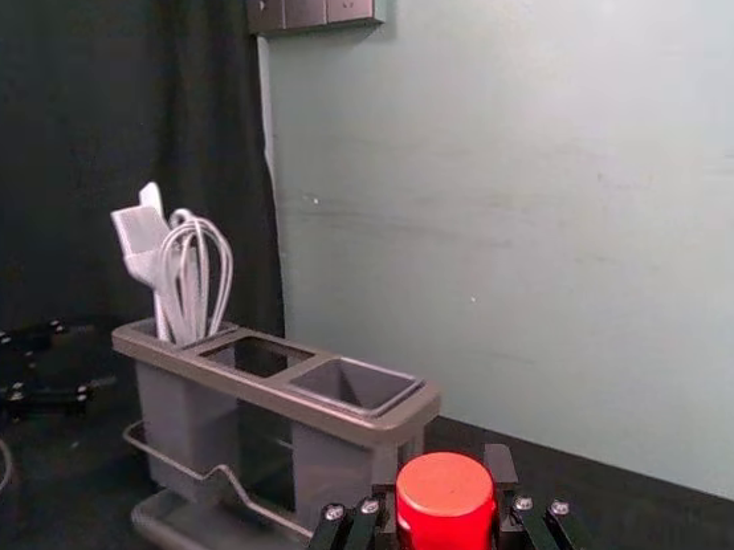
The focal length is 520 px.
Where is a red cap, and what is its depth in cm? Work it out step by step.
Pixel: (443, 489)
Edges: (396, 512), (493, 512)
Apparent size = 493 - 396 = 97 px
Real size: about 2.6 cm
Depth = focal length * real size / apparent size = 520 * 2.6 / 97 = 13.9 cm
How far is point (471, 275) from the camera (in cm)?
84.0
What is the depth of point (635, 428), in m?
0.764
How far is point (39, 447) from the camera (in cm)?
49.6
